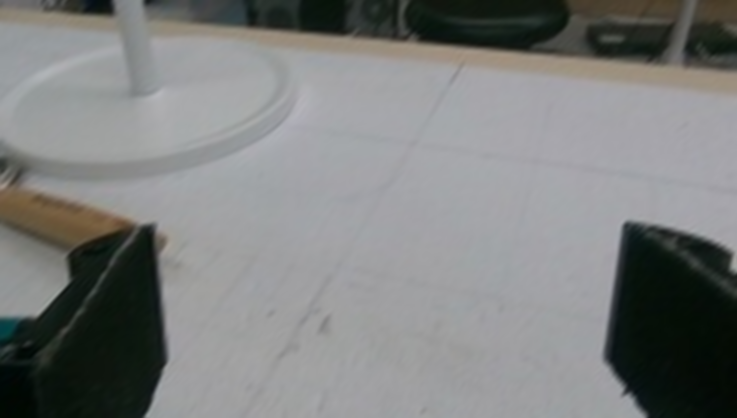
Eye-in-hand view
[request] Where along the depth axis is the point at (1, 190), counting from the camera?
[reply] 1.1ft.
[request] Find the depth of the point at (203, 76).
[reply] 1.6ft.
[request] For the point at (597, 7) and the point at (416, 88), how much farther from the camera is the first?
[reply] 6.3ft.
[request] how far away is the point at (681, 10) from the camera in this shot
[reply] 6.2ft.
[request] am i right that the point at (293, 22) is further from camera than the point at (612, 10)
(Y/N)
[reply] N.
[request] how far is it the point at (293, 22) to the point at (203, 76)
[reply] 4.6ft.
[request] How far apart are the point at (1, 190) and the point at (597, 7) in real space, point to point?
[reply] 7.8ft.
